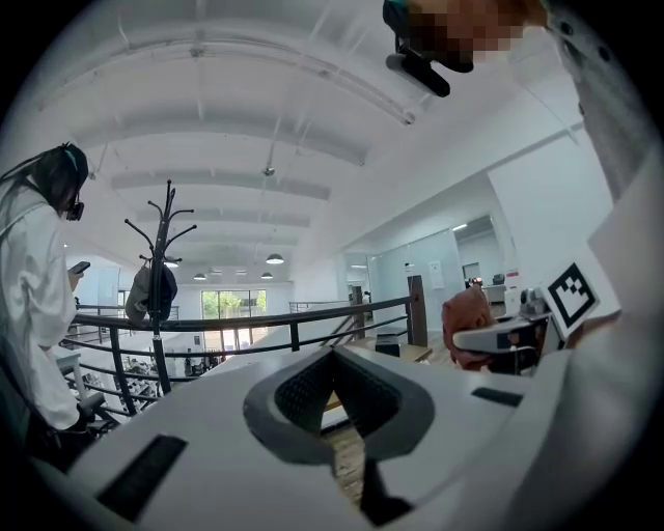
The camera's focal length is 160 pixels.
### Along the optical axis, what's the offset from the black railing @ x=259, y=324 to the point at x=202, y=240? Use a full sentence.
From the camera, the point at x=202, y=240 is more distant than the black railing @ x=259, y=324 by 3.34 meters.

### Estimate depth: the point at x=358, y=222. Use a full sentence.
The point at x=358, y=222 lies at roughly 3.01 meters from the camera.

### Say the depth of the point at x=408, y=171. Use a full sentence.
The point at x=408, y=171 has a depth from the camera of 1.96 meters.

